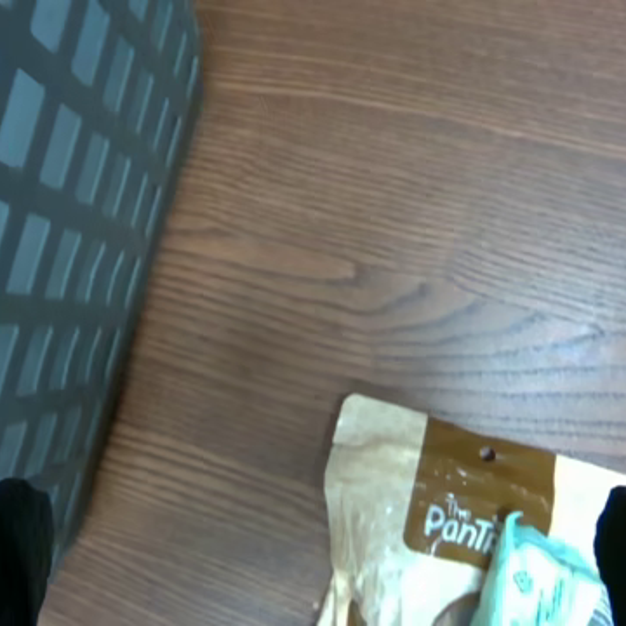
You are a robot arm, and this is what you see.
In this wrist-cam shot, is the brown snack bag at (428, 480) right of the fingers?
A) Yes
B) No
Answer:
A
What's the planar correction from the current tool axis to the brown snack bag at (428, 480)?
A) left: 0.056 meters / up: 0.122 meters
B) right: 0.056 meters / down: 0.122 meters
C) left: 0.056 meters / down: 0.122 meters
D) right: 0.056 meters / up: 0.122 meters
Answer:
B
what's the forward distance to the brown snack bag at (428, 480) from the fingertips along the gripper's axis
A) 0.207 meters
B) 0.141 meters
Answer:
B
